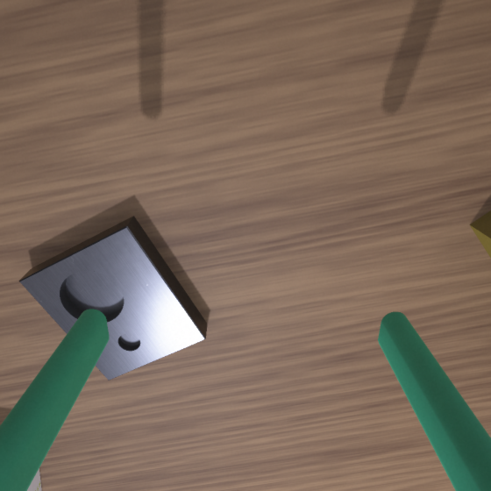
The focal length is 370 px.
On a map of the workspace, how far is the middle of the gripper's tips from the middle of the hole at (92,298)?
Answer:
2.7in
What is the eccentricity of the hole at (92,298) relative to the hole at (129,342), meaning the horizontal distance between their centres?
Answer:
1.1in
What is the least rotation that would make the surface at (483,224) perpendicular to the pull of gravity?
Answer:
90 degrees
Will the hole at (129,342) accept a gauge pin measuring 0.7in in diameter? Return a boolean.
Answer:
False
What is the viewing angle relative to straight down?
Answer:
25 degrees
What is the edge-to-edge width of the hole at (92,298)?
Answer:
1.1in
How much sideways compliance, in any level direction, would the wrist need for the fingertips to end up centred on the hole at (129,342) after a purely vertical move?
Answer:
2.8in
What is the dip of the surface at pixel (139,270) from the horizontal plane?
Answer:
0 degrees
